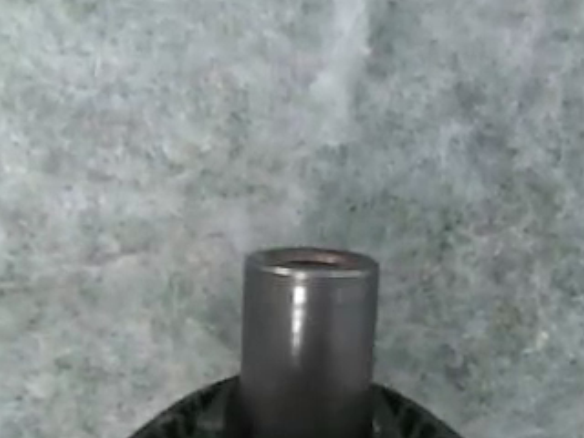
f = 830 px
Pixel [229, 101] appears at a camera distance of 13 cm.
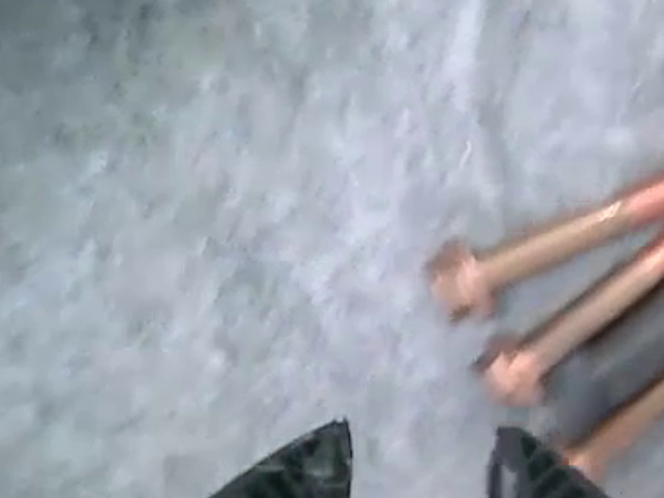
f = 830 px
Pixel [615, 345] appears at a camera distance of 18 cm.
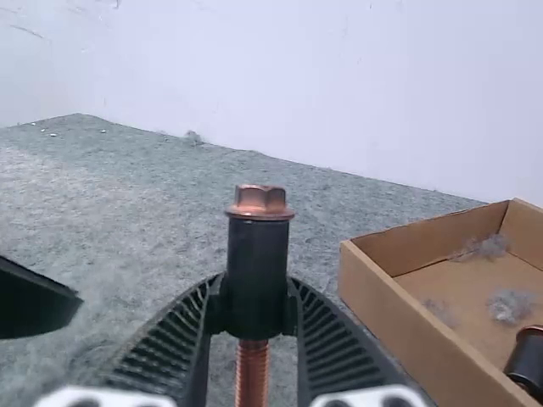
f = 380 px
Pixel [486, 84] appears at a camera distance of 36 cm.
